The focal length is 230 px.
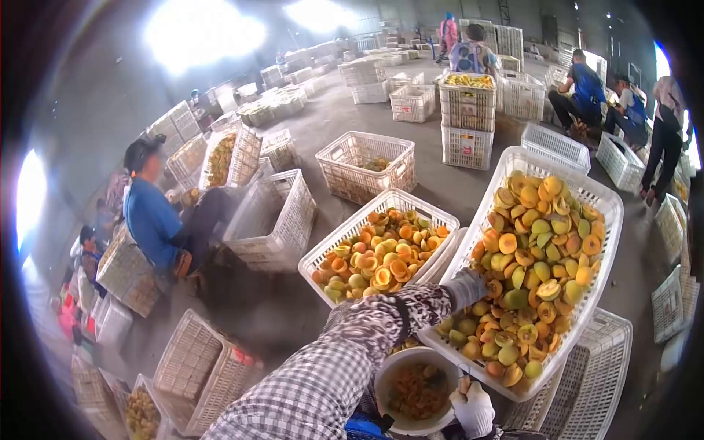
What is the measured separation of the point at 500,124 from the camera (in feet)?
4.92

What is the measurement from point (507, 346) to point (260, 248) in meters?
1.02

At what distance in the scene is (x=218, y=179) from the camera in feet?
4.38

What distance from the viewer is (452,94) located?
3.341ft

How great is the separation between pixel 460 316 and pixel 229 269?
1214 mm

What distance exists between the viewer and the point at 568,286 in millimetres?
321

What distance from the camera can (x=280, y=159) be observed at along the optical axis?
166.5 cm

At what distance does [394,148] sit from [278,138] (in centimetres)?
115.2

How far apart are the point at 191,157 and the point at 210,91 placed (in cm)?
324.2

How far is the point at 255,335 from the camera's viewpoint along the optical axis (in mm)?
1249

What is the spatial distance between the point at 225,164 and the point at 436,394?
5.777 feet

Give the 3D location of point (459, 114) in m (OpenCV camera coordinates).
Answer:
(0.565, -0.648, 1.106)

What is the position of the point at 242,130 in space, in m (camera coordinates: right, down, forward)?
(-0.820, -0.655, 1.289)

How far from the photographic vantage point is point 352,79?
2.34 m

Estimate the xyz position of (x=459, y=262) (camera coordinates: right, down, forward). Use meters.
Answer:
(0.215, 0.080, 0.463)

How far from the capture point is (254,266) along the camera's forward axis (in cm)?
112.0

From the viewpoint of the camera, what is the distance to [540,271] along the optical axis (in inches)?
14.81
